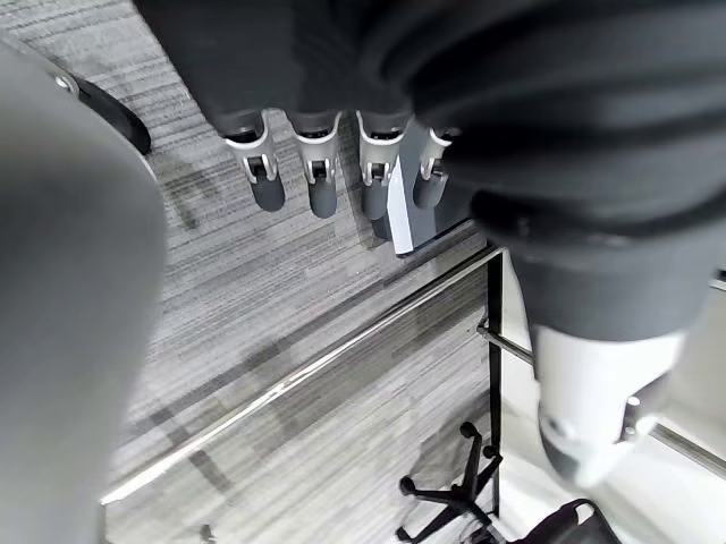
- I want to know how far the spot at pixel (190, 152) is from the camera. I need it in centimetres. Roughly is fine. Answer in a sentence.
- The distance from the camera to the spot at pixel (190, 152) is 53 centimetres.
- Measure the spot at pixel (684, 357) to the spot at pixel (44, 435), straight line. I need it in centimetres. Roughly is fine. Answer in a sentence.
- The straight-line distance between the spot at pixel (684, 357) and the spot at pixel (44, 435) is 100 centimetres.
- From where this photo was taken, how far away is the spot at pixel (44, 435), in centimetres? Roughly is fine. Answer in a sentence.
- The z-distance from the camera to the spot at pixel (44, 435) is 10 centimetres.
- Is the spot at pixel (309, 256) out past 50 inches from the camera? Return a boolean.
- False
